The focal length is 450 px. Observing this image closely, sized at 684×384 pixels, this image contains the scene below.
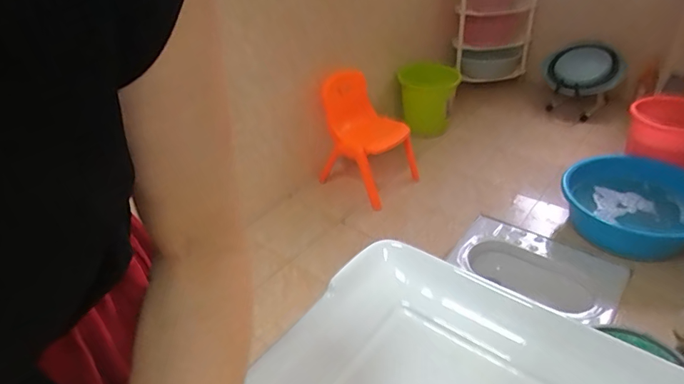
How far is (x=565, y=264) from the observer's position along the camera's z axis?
166.6cm

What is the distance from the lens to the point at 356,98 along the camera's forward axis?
6.315 ft

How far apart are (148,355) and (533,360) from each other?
1.069ft

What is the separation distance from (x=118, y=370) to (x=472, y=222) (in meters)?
1.592

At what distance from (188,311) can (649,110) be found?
6.777 feet

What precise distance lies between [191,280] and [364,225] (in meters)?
1.527

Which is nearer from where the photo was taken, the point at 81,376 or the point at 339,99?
the point at 81,376

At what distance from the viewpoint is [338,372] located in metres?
0.433

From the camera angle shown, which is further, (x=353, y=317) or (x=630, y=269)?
(x=630, y=269)

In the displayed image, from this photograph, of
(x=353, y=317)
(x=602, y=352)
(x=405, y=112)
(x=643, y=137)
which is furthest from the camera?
(x=405, y=112)

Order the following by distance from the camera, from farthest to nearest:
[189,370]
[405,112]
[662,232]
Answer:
[405,112] > [662,232] > [189,370]

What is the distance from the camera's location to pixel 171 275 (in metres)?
0.299

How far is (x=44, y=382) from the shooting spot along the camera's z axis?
0.381 metres

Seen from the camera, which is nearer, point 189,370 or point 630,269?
point 189,370

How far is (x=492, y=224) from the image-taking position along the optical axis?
178.4 centimetres

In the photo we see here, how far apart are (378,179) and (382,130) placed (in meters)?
0.203

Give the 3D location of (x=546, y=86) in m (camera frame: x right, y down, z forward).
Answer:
(1.148, -0.595, 2.516)

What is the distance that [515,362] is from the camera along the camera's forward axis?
0.415m

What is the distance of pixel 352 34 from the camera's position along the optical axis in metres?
2.004

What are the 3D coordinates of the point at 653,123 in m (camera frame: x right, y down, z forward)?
(1.217, -0.269, 1.751)

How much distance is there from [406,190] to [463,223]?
0.276 metres

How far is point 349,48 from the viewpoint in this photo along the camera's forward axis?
6.561 ft

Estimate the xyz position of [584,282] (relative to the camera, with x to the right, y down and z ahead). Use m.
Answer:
(0.876, 0.326, 1.620)
